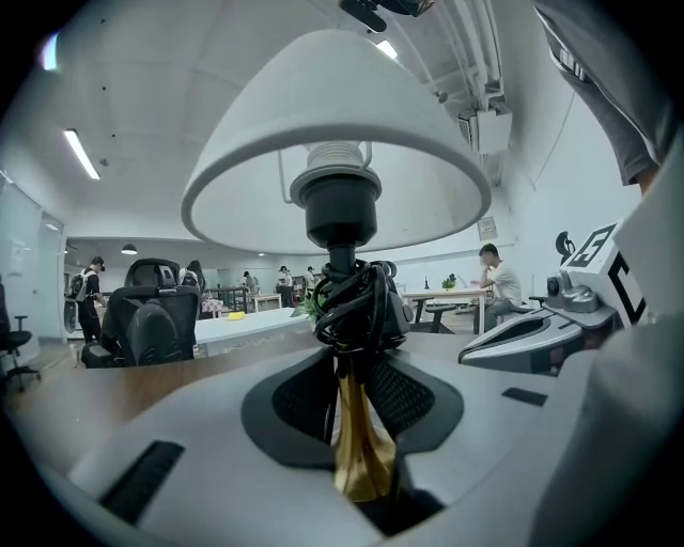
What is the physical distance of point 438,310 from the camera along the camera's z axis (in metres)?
1.090

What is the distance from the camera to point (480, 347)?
10.6 centimetres

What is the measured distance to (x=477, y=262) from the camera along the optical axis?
11.453 feet

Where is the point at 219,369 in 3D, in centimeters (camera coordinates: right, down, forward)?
(-37.7, 30.0, 37.3)

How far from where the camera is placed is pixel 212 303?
229.7 centimetres

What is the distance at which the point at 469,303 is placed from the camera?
10.153ft

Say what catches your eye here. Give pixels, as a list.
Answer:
- table lamp (331, 140)

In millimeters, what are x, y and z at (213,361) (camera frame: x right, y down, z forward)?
(-438, 306, 411)

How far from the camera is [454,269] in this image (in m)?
3.828

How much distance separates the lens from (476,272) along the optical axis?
3.518 meters

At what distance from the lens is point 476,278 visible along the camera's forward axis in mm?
3522
